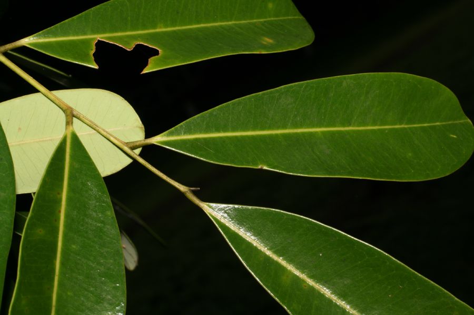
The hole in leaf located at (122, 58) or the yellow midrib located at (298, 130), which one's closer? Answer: The yellow midrib
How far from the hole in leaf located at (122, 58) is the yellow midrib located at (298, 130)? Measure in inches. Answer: Approximately 2.4 inches
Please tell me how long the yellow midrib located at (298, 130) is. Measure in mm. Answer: Approximately 73 millimeters
